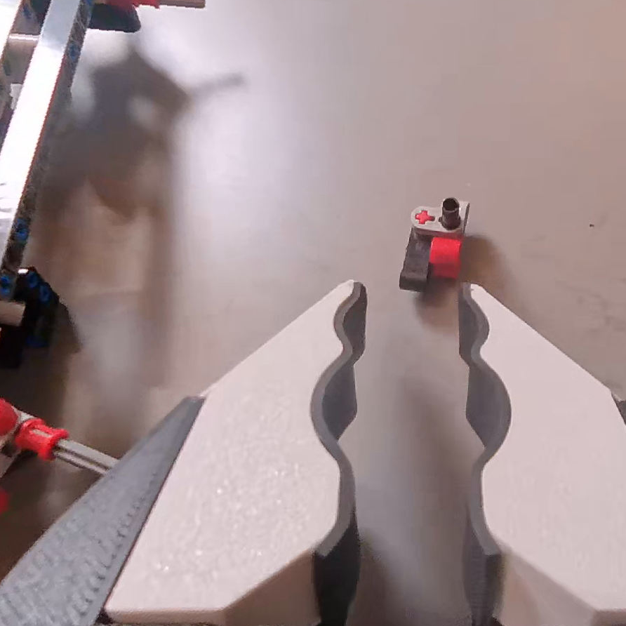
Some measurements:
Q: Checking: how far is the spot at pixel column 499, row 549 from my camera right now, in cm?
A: 6.6 centimetres.
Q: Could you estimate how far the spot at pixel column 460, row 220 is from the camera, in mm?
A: 162 millimetres.
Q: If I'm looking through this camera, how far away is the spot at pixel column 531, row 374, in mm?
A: 95 millimetres.
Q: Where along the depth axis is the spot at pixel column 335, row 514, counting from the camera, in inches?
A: 2.9 inches.
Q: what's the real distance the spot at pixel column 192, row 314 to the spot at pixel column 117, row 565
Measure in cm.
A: 11.8 centimetres.
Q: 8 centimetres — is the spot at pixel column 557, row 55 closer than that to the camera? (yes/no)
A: No.
